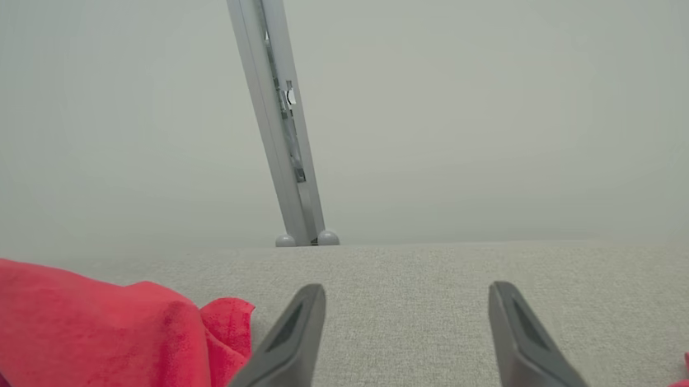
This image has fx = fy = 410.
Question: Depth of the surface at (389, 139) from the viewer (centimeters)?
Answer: 67.6

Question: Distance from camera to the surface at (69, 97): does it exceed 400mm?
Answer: Yes.

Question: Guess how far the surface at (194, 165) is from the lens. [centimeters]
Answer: 75.3

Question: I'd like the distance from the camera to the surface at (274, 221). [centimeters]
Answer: 77.1

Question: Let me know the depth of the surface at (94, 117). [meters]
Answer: 0.752

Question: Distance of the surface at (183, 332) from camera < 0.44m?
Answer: Yes.

